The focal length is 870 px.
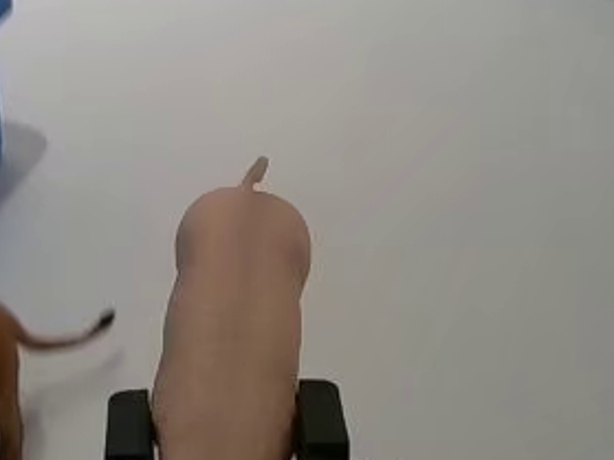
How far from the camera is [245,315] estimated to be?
0.171m

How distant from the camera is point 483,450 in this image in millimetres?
267

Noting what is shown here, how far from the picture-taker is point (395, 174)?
0.360 meters

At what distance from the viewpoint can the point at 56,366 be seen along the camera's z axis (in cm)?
26.9

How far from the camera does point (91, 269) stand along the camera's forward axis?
0.989 feet

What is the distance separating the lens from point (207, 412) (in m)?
0.162

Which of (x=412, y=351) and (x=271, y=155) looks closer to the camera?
(x=412, y=351)

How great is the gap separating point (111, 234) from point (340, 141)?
111 mm

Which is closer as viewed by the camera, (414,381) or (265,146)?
(414,381)

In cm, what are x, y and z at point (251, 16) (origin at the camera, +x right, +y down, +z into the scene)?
(-2.9, -11.1, 44.6)

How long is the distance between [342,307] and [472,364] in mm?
46

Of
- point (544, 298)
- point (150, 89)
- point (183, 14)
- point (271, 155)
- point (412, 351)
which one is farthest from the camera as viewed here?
point (183, 14)

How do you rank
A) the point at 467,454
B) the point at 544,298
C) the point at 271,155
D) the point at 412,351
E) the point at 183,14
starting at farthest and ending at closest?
1. the point at 183,14
2. the point at 271,155
3. the point at 544,298
4. the point at 412,351
5. the point at 467,454

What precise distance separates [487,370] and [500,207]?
8.4 centimetres

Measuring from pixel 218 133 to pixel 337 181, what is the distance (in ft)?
0.187

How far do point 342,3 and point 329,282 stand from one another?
209 millimetres

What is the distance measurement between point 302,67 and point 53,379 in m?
0.210

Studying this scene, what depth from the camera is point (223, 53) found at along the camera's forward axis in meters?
0.418

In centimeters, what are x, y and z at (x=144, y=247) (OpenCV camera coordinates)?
(-6.0, 0.6, 31.3)

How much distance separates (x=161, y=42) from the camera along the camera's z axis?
1.377 feet

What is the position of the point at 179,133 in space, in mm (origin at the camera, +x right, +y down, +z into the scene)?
(-55, -42, 367)

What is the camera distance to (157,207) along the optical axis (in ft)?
1.081
